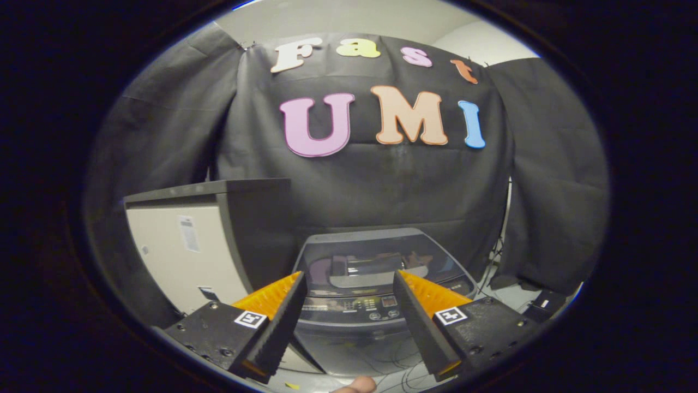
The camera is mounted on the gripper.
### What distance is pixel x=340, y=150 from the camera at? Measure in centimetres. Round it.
Pixel x=340, y=150 sits about 61cm away.

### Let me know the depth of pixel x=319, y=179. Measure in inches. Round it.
24in from the camera.

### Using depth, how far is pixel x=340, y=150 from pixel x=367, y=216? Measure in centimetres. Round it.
I get 29cm.

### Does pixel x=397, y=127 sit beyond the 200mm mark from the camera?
yes

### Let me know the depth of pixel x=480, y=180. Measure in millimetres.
Around 655mm.

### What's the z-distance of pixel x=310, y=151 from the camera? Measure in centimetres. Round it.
Approximately 60cm.

